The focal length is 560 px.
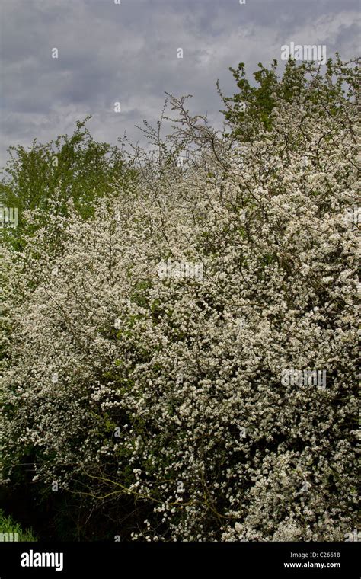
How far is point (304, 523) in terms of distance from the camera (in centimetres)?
423

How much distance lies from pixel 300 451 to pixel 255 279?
1.65m

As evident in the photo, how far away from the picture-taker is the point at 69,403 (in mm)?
6676

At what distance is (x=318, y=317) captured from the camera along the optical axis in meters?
4.38

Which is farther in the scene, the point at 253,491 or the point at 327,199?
the point at 327,199

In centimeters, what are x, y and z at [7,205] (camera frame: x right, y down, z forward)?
(-544, -264, 1756)

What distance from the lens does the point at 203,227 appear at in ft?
21.6

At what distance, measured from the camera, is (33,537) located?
22.8 feet

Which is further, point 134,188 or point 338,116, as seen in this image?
point 134,188

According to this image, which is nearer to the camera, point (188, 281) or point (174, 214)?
point (188, 281)

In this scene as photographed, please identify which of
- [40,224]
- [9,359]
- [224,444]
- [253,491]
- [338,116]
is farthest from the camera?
[40,224]

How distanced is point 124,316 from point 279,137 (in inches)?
119

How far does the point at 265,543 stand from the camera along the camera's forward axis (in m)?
4.06

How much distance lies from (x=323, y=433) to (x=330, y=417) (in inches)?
15.5

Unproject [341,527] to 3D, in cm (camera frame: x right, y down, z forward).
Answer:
(120, 177, 416)

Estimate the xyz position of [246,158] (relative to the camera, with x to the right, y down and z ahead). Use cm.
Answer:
(77, -153, 649)

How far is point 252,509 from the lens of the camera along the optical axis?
14.3 feet

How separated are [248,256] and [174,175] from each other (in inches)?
185

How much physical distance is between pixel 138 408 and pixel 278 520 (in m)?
1.72

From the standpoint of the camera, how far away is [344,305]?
182 inches

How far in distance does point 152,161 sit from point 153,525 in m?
6.59

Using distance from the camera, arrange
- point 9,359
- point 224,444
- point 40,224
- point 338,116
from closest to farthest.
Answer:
point 224,444 → point 338,116 → point 9,359 → point 40,224

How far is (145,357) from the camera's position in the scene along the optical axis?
589 cm
